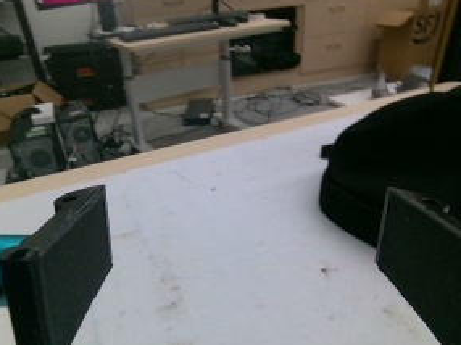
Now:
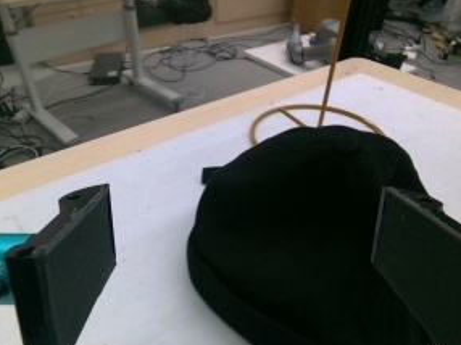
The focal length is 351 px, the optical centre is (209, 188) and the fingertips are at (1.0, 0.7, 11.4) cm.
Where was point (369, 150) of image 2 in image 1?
out of view
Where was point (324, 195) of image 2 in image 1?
[442, 131]
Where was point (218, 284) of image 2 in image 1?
[351, 199]
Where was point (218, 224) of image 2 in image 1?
[347, 165]
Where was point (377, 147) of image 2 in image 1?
out of view
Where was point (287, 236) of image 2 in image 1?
[409, 167]
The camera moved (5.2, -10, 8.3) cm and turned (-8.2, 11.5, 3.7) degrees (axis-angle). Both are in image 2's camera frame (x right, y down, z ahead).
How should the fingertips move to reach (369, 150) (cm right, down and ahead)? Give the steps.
In image 1: out of view, so can't triangulate
Depth by eye ≈ 20.4 cm
Right of the camera = (x - centre x) * depth / focal length = (369 - 209) * 20.4 / 351 = 9.3 cm
Down from the camera = (y - centre y) * depth / focal length = (150 - 188) * 20.4 / 351 = -2.2 cm
From the fingertips = (right, down, depth) - fingertips = (9.3, -2.2, 20.4) - (1.0, 0.7, 11.4) = (8.3, -2.9, 9.0) cm
Between the fingers? no
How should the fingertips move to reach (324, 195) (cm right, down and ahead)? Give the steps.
In image 1: (442, 131)
Lens distortion: small
With the camera's turn undone = (442, 131) rotated by (8.2, -11.5, -3.7) degrees = (352, 75)
Disparity in y = 75 - 195 = -120 px
Pixels from centre = 75 - 188 = -113 px
Depth = (focal length * move down - pixels from centre * move ahead) / disparity = (351 * (-10) - (-113) * 8.3) / (-120) = (-3510 - (-937.9)) / (-120) = -2572.1 / (-120) = 21.4 cm
Right of the camera = (x - centre x) * depth / focal length = (324 - 209) * 21.4 / 351 = 7.0 cm
Down from the camera = (y - centre y) * depth / focal length = (195 - 188) * 21.4 / 351 = 0.4 cm
From the fingertips = (right, down, depth) - fingertips = (7.0, 0.4, 21.4) - (1.0, 0.7, 11.4) = (6.0, -0.3, 10.0) cm
Between the fingers? no
